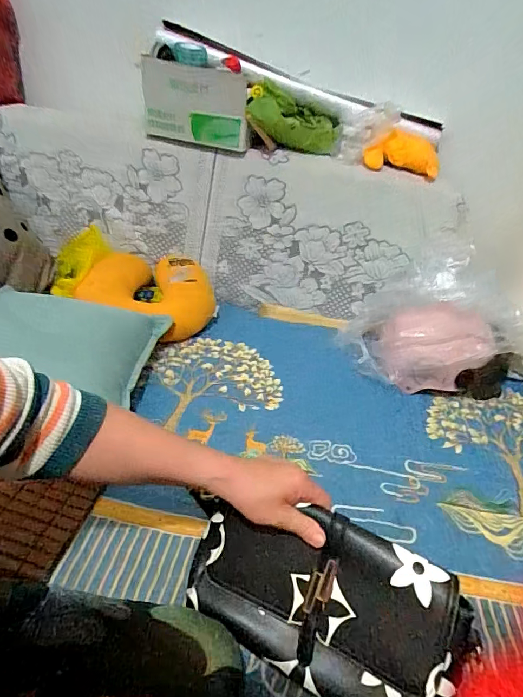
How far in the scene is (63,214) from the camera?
1079 mm

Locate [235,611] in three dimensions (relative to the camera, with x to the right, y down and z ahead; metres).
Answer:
(-0.029, 0.286, 0.459)

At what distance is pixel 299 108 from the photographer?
93.0cm

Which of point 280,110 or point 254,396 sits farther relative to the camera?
point 280,110

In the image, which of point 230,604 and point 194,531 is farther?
point 194,531

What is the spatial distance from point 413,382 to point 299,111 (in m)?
0.641

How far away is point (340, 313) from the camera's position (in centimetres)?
104.2

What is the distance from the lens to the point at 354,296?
102.4cm

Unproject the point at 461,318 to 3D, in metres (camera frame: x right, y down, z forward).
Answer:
(0.366, -0.055, 0.775)

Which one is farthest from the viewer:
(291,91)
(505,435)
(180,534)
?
(291,91)

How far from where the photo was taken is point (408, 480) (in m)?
0.688

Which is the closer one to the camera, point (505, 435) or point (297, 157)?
point (505, 435)

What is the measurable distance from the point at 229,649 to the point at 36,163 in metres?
1.139

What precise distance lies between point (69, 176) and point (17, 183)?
146mm

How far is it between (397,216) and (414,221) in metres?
0.039

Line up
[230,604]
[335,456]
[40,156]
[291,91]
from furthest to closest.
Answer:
[40,156]
[291,91]
[335,456]
[230,604]

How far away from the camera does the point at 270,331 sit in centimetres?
101.1

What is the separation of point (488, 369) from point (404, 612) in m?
0.578

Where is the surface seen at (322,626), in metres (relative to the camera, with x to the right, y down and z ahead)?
(0.062, 0.282, 0.428)

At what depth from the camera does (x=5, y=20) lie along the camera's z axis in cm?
97.1

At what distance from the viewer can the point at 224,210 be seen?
100.8 cm

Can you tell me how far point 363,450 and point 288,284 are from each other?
1.540 ft

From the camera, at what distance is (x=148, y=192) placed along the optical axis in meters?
1.040
